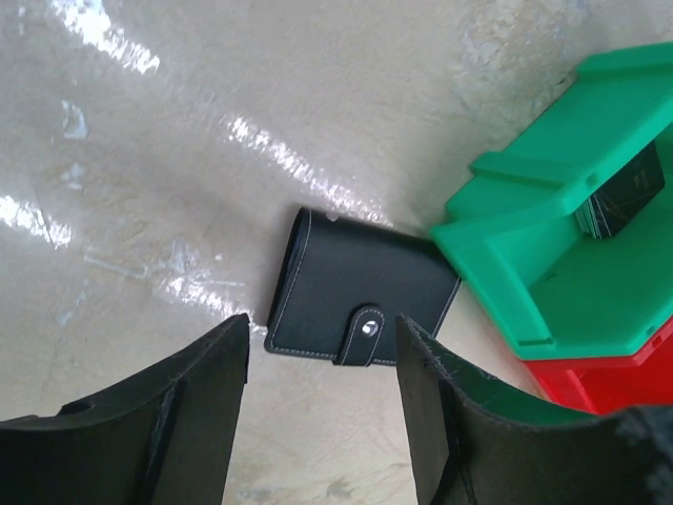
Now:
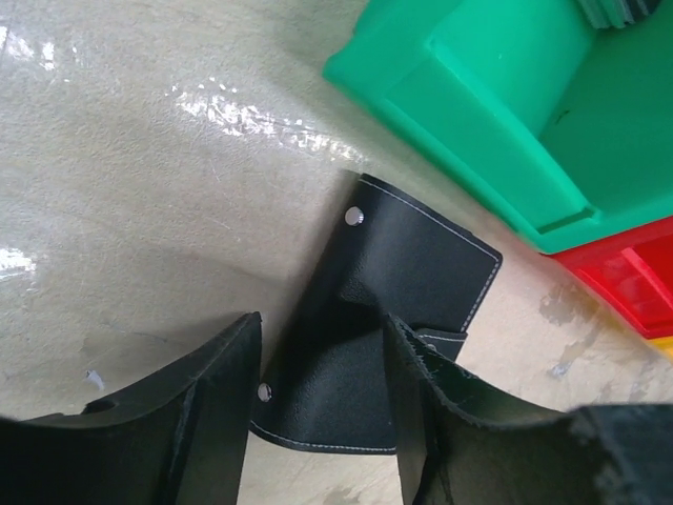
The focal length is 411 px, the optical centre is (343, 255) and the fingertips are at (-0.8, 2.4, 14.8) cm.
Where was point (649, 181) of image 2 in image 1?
[587, 333]
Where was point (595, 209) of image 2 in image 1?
[554, 341]
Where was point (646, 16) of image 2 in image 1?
[610, 237]
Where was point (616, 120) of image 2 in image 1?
[579, 292]
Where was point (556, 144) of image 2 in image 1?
[540, 295]
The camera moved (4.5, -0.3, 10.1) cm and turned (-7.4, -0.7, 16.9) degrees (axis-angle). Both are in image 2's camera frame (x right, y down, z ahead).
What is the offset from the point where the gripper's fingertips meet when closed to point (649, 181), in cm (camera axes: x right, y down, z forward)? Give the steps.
In image 1: (587, 333)
Lens distortion: small
With the camera's turn undone = (587, 333) rotated by (7.4, 0.7, -16.9) degrees = (597, 205)
Shift in x = 597 - 649 = -52 px
Pixels from centre = 597 - 343 = 254 px
Depth = (focal length * move right - pixels from centre * move ahead) / shift = (411 * 4.5 - 254 * 10.1) / (-52) = (1849.5 - 2565.4) / (-52) = -715.9 / (-52) = 13.8 cm
Right of the camera = (x - centre x) * depth / focal length = (649 - 343) * 13.8 / 411 = 10.3 cm
Down from the camera = (y - centre y) * depth / focal length = (181 - 255) * 13.8 / 411 = -2.5 cm
Offset = (right, down, depth) - fingertips = (10.3, -2.5, 13.8) - (-0.8, 2.4, 14.8) = (11.1, -4.9, -1.0) cm
Is that point where the fingertips would close? no
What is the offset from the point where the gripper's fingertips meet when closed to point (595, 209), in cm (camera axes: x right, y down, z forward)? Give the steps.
In image 1: (554, 341)
Lens distortion: small
With the camera's turn undone = (554, 341) rotated by (7.4, 0.7, -16.9) degrees = (567, 223)
Shift in x = 567 - 595 = -28 px
Pixels from centre = 567 - 343 = 224 px
Depth = (focal length * move right - pixels from centre * move ahead) / shift = (411 * 4.5 - 224 * 10.1) / (-28) = (1849.5 - 2262.4) / (-28) = -412.9 / (-28) = 14.7 cm
Right of the camera ≈ 9.2 cm
Down from the camera ≈ -1.7 cm
Offset = (right, down, depth) - fingertips = (9.2, -1.7, 14.7) - (-0.8, 2.4, 14.8) = (10.0, -4.1, -0.1) cm
Is that point where the fingertips would close? no
